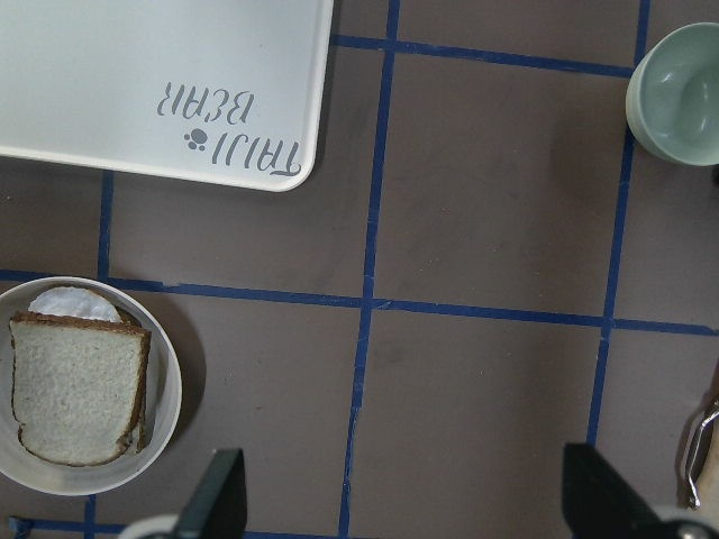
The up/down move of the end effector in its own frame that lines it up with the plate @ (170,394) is 0.090 metres down.
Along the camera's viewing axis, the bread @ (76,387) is 0.455 metres out.
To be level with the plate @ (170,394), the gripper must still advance 0.324 metres.
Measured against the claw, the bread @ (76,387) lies left.
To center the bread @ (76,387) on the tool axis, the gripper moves 0.264 metres to the left and 0.073 metres down.
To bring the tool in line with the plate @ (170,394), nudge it left.
